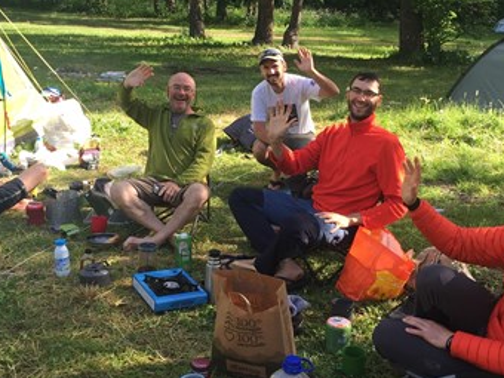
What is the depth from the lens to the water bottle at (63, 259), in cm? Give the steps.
Opposite edges: (60, 237), (63, 277)
Actual size parallel to the image plane: about 26.3 cm
Size in pixels = sqrt((63 - 60)^2 + (277 - 237)^2) = 40 px
Focal length: about 630 px
Depth = focal length * actual size / size in pixels = 630 * 26.3 / 40 = 414.2 cm
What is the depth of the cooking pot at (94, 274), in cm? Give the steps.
Opposite edges: (78, 274), (111, 274)
Actual size parallel to the image plane: about 21.2 cm
Size in pixels = 111 - 78 = 33 px
Depth = focal length * actual size / size in pixels = 630 * 21.2 / 33 = 404.7 cm
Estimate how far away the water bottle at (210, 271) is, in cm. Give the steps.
Opposite edges: (218, 249), (208, 296)
Actual size parallel to the image plane: about 30.0 cm
Size in pixels = sqrt((218 - 208)^2 + (296 - 249)^2) = 48 px
Depth = focal length * actual size / size in pixels = 630 * 30.0 / 48 = 393.8 cm
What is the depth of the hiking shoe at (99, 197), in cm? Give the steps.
Opposite edges: (99, 177), (99, 215)
Actual size parallel to the image plane: about 30.6 cm
Size in pixels = 215 - 177 = 38 px
Depth = focal length * actual size / size in pixels = 630 * 30.6 / 38 = 507.3 cm
